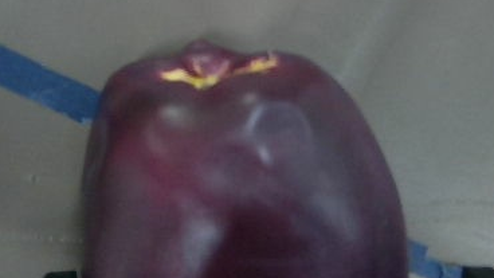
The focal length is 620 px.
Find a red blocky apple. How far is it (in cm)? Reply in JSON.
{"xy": [247, 245], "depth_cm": 14.8}
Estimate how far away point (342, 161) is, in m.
0.162
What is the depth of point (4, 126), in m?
0.164
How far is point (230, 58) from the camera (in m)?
0.169
